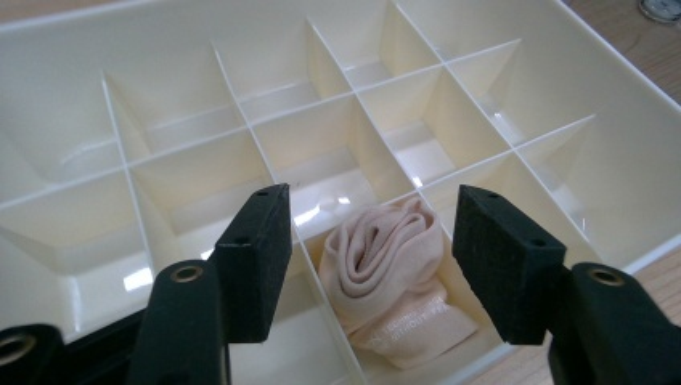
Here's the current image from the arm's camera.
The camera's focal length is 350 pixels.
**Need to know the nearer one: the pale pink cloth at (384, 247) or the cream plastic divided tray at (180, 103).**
I'd say the pale pink cloth.

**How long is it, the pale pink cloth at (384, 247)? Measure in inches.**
Probably 2.7in.

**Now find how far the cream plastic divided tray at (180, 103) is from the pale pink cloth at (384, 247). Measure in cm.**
About 15.9cm apart.

